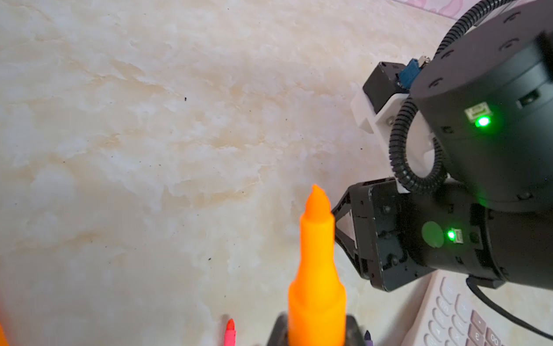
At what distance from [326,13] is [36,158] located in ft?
1.28

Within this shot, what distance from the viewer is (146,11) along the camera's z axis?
325 mm

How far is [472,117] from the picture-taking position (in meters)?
0.10

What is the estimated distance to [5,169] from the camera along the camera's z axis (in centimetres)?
22.6

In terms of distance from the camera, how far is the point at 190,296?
0.23 meters

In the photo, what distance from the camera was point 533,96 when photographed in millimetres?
87

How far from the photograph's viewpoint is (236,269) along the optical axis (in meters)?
0.24

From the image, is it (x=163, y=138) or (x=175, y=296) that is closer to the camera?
(x=175, y=296)

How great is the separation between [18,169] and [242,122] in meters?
0.17

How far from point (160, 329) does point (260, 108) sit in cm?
20.5

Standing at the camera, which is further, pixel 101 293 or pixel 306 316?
pixel 101 293

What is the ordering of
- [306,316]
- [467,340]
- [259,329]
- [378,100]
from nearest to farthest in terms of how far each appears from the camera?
[306,316] → [378,100] → [259,329] → [467,340]

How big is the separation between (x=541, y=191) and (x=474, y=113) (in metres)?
0.04

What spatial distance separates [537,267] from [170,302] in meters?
0.22

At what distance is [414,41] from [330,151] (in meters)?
0.33

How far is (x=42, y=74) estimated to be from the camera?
262 mm

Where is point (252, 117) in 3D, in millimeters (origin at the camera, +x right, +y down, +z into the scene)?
(-24, -55, 313)

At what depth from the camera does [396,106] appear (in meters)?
0.20

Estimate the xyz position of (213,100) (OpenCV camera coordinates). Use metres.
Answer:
(-0.061, -0.068, 0.306)

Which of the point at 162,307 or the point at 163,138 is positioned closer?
the point at 162,307

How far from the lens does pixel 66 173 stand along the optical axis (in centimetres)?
23.7

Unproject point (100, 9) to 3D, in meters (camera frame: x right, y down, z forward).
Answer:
(-0.168, -0.149, 0.307)

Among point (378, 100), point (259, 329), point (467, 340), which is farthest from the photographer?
point (467, 340)
